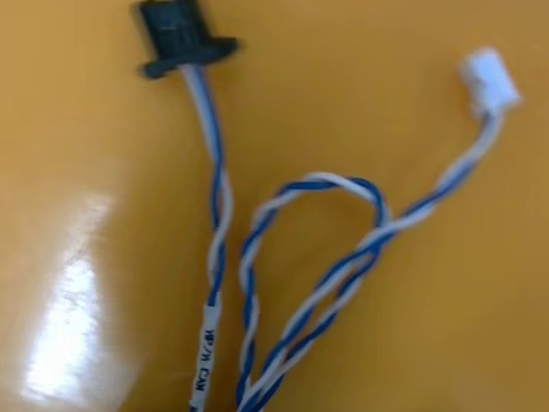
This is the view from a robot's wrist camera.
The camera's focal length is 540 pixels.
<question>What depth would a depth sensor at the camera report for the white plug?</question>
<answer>approx. 84mm</answer>
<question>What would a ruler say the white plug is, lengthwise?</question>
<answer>approx. 11mm</answer>
